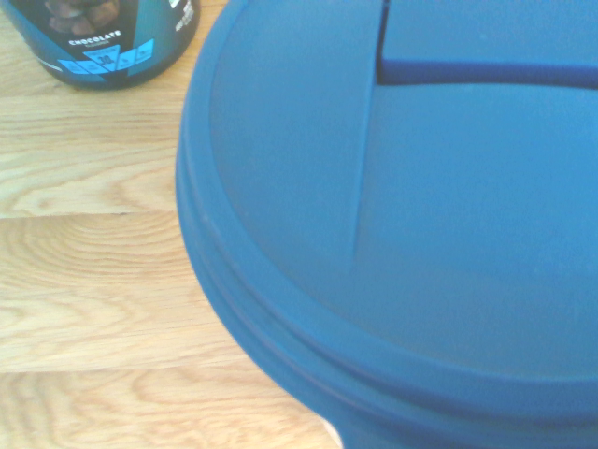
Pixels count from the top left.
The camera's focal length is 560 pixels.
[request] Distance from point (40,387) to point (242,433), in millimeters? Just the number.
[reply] 116
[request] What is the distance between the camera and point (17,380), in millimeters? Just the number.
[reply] 318
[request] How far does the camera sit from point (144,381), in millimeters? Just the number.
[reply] 313
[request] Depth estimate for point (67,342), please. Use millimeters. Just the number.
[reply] 326
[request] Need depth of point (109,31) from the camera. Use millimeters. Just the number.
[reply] 354
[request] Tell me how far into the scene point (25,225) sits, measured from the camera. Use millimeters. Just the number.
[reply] 362
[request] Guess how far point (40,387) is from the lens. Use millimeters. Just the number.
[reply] 315
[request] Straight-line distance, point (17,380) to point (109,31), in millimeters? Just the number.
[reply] 213
